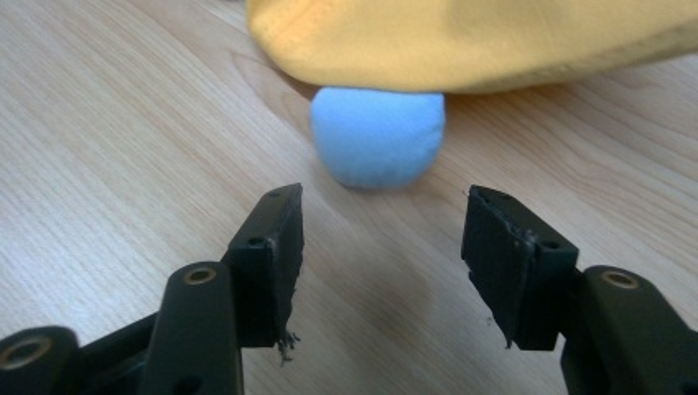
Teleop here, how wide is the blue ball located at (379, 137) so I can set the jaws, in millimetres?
About 42 mm.

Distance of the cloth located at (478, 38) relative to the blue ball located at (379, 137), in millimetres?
About 38 mm.

